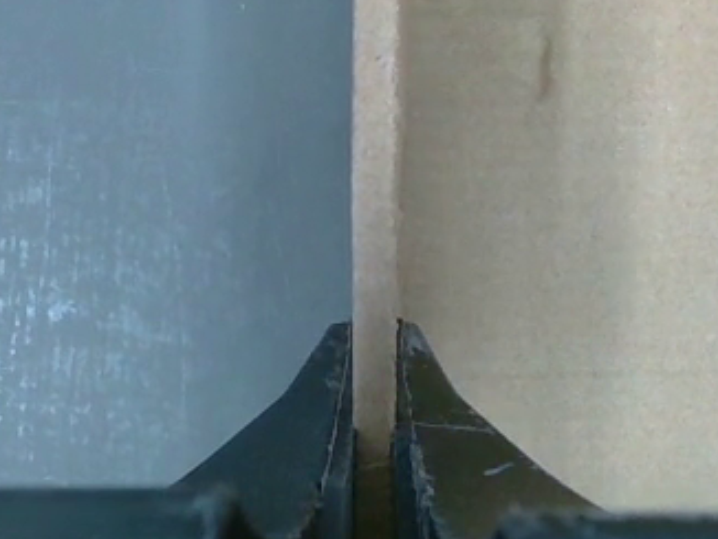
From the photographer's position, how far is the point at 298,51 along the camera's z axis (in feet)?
0.532

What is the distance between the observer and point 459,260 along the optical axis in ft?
0.530

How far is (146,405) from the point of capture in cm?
16.6

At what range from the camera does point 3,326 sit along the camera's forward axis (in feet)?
0.545

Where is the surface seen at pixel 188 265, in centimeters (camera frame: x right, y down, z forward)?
(-3.2, -0.1, 16.5)

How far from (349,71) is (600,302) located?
0.211 ft

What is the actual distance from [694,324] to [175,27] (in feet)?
0.372

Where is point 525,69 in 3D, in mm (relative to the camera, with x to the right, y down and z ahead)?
(31, -37, 158)

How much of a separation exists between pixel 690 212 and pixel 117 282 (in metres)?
0.109

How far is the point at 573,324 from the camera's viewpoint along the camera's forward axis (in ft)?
0.531

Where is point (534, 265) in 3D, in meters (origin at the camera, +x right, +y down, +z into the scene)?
(0.033, -0.001, 0.161)

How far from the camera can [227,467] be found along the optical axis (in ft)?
0.287

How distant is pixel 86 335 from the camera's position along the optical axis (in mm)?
166

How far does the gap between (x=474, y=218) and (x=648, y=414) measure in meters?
0.050

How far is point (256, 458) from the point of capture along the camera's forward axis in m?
0.090

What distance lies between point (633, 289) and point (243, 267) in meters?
0.074

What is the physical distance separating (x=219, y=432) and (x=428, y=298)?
1.87 inches

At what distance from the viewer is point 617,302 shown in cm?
16.2
